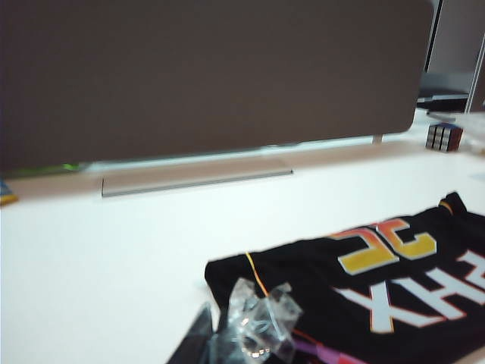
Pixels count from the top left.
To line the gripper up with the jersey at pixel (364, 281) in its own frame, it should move 14 cm right and 20 cm down.
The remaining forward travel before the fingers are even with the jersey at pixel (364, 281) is 22 cm.
